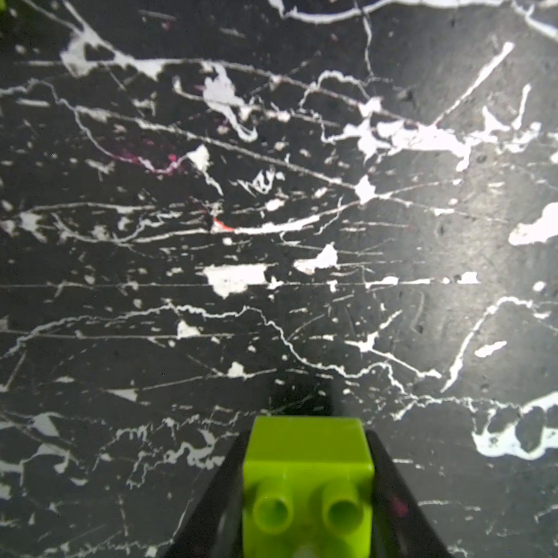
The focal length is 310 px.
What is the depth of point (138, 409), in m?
0.111
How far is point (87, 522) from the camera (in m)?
0.121
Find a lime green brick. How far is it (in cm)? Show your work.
Pixel: (308, 458)
Opposite edges: (243, 487), (371, 487)
Size in pixels = 371 − 243 = 128 px
Actual size ≈ 3.1 cm
Depth = focal length × actual size / size in pixels = 310 × 3.1 / 128 = 7.5 cm
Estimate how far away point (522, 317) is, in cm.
10.6
